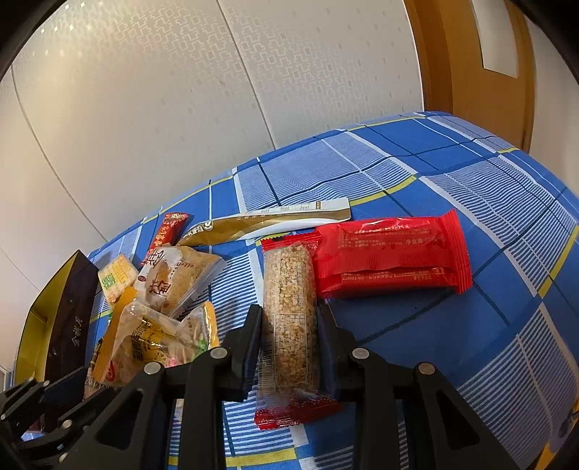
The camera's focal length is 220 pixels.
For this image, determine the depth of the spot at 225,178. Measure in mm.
300 millimetres.
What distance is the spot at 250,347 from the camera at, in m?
0.083 metres.
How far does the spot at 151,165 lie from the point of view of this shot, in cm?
30.3 centimetres.
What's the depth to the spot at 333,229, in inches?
6.2 inches.
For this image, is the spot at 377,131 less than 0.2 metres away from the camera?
No.
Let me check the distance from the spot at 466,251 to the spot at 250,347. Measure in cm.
13.6 centimetres.
